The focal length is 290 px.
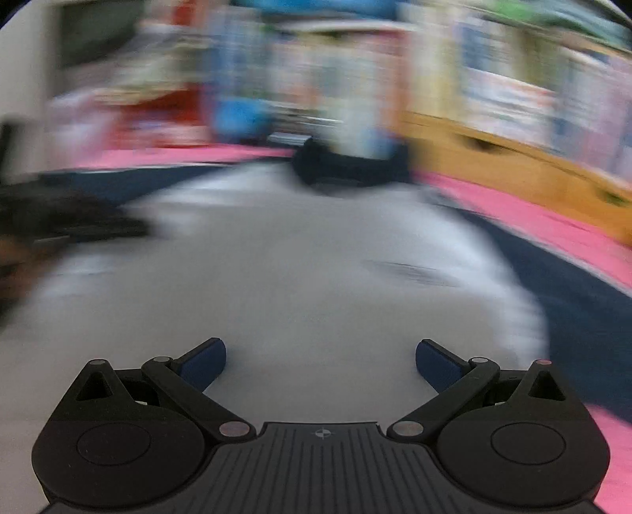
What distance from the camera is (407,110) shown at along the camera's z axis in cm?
38.5

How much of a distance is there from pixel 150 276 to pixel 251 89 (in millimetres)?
423

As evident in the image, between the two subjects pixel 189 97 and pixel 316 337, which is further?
pixel 189 97

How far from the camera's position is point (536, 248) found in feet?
0.75

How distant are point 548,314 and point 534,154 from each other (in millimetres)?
294

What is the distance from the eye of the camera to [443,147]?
37.9 cm

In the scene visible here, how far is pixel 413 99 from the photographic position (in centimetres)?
39.7

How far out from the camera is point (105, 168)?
465 mm

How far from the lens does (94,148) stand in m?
0.55

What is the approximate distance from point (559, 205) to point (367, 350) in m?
0.40

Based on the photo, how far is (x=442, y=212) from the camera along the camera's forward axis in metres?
0.26

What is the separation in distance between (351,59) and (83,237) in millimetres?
452

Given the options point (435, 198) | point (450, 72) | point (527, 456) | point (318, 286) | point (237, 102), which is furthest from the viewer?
point (237, 102)

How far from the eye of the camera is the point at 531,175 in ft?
1.10

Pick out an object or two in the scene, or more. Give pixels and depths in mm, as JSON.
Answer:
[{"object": "shirt", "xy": [296, 276], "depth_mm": 186}, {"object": "collar", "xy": [351, 166], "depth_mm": 364}, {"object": "navy sleeve", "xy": [572, 285], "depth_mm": 184}]

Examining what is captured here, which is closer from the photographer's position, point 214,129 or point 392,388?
point 392,388

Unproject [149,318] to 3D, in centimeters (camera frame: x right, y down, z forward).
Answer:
(-10.3, 2.7, 15.4)

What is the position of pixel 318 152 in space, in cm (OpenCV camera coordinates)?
(-0.7, -16.3, 37.6)
